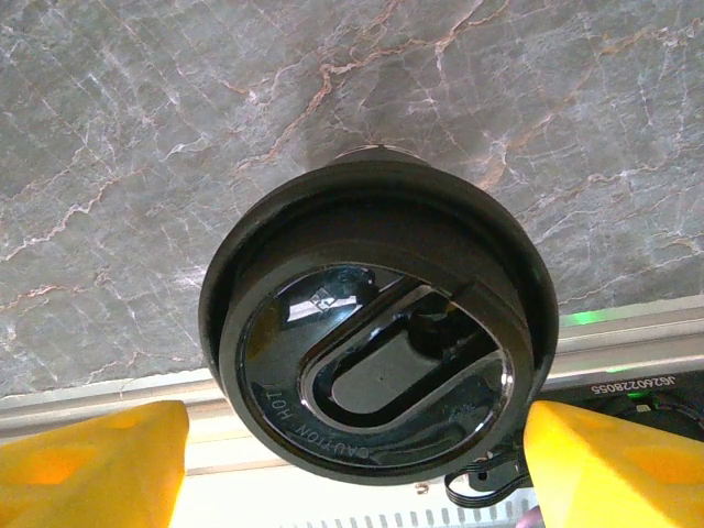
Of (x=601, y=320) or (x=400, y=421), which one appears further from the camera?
(x=601, y=320)

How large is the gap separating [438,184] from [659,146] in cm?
15.5

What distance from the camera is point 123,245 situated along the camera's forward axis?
0.730 feet

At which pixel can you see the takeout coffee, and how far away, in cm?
[374, 342], 9.6 cm

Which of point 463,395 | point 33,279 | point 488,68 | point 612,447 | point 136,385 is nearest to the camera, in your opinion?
point 612,447

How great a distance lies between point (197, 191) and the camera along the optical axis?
0.208 m

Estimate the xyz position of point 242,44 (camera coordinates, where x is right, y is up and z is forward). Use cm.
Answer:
(-4.8, 9.1, 17.9)

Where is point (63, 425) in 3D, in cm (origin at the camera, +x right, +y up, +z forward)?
(-19.7, -11.0, 28.5)

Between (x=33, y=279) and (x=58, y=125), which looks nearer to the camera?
(x=58, y=125)

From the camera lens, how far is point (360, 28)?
17.4 cm

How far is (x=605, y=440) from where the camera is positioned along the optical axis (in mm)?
72

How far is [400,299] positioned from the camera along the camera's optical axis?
0.090 metres

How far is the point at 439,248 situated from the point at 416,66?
123mm

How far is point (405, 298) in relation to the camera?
0.090 meters

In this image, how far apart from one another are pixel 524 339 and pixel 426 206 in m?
0.035

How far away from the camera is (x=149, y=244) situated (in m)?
0.222

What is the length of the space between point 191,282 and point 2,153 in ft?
0.348

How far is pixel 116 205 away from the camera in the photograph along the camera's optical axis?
0.699 feet
